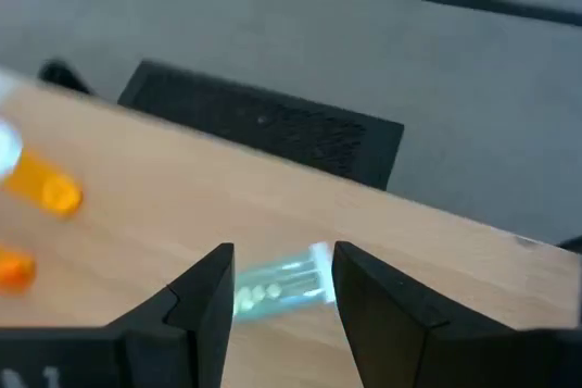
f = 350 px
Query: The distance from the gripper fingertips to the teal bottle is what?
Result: approximately 0.068 meters
